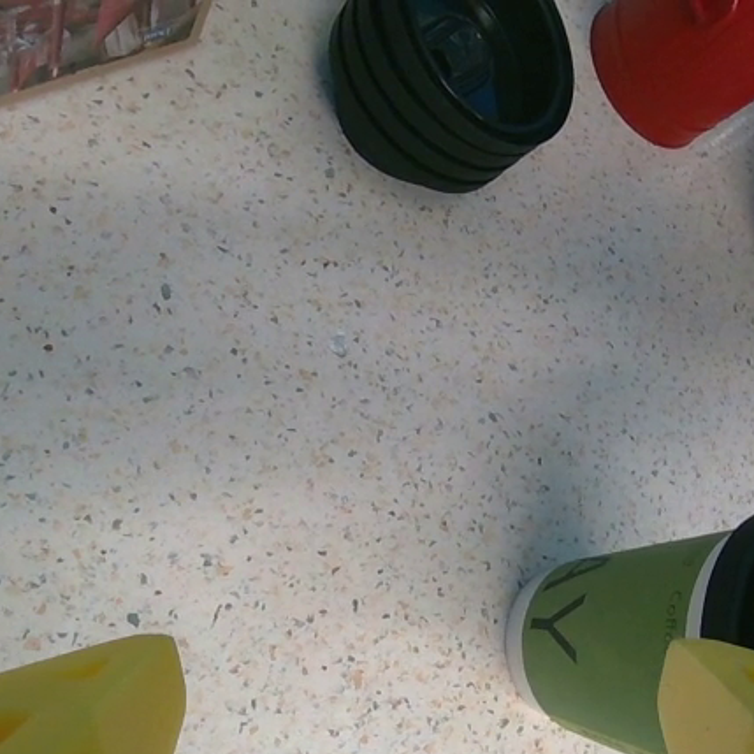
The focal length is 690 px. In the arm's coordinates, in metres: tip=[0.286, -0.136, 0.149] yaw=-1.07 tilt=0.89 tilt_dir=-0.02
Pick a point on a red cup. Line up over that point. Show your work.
Red cup: pixel (679, 62)
Where the gripper would land: (183, 634)
Gap right in the image ≈ 0.203 m
Gap up in the image ≈ 0.269 m
Image right, in the arm's axes = (cos(yaw), sin(yaw)) = (cos(-1.07), sin(-1.07)) = (0.480, -0.877)
Image up, in the arm's axes = (-sin(yaw), cos(yaw)) = (0.877, 0.480)
Move = gap right × image right + gap up × image up = 0.203 × (0.480, -0.877) + 0.269 × (0.877, 0.480) = (0.333, -0.049) m
Target = tip + move = (0.286, -0.136) + (0.333, -0.049) = (0.619, -0.185) m
Length of the move = √(0.333² + (-0.049)²) = 0.337 m
Lined up before the move (within 0.02 m)? 0.337 ≥ 0.02, so no
